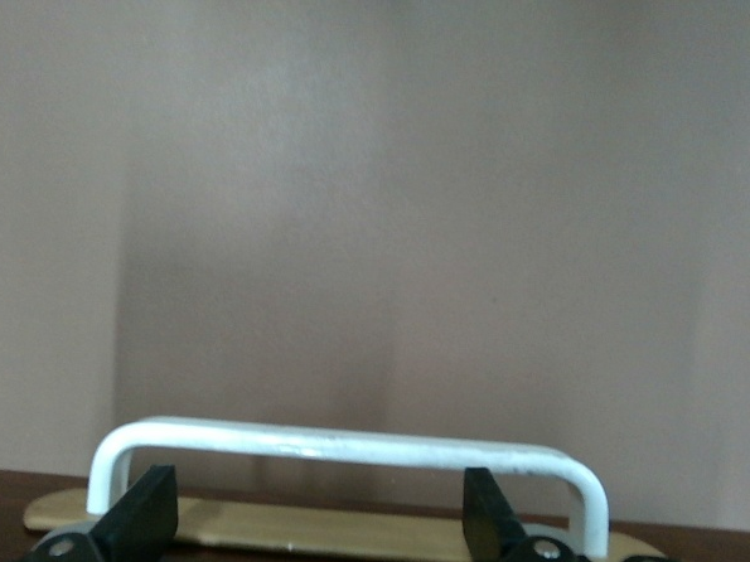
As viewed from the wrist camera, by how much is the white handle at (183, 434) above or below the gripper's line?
0.024 m up

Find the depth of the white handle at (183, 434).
0.150 m

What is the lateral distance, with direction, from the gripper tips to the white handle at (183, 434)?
0.041 m left

